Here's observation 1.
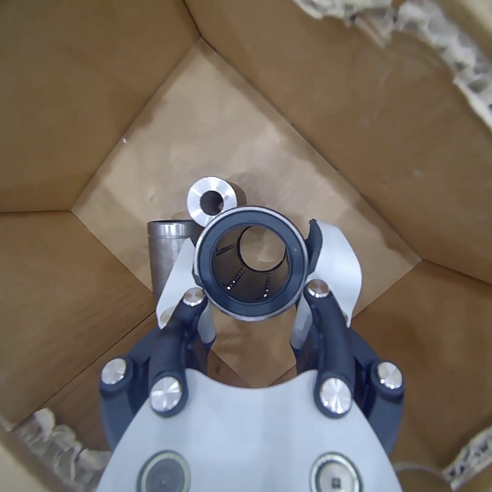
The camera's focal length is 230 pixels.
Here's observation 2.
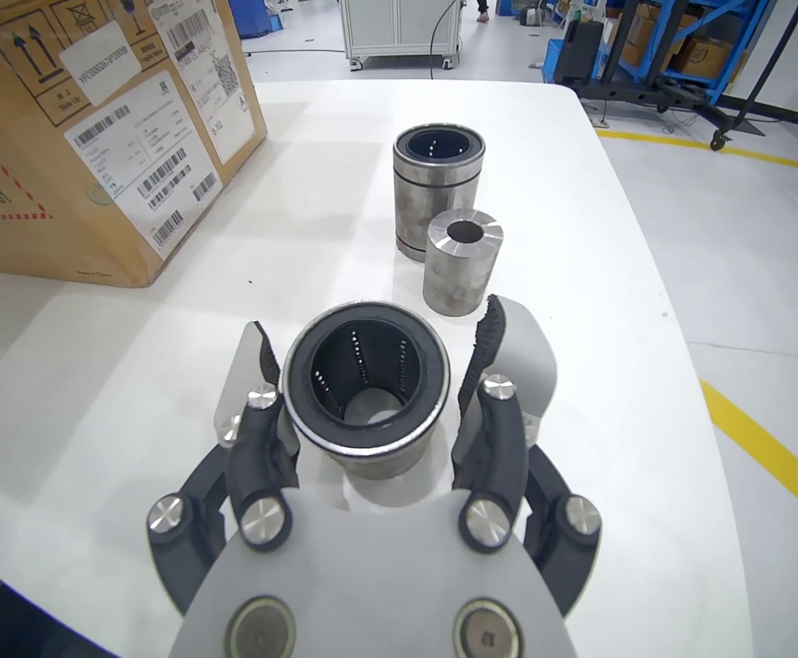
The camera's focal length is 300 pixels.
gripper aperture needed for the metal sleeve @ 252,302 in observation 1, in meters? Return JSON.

{"answer_m": 0.047}

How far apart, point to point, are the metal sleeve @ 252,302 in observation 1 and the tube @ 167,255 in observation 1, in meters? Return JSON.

{"answer_m": 0.105}

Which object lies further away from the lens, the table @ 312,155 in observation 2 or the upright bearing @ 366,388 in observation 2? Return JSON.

{"answer": "table"}

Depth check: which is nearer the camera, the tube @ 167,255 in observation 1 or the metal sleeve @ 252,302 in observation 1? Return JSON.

{"answer": "metal sleeve"}

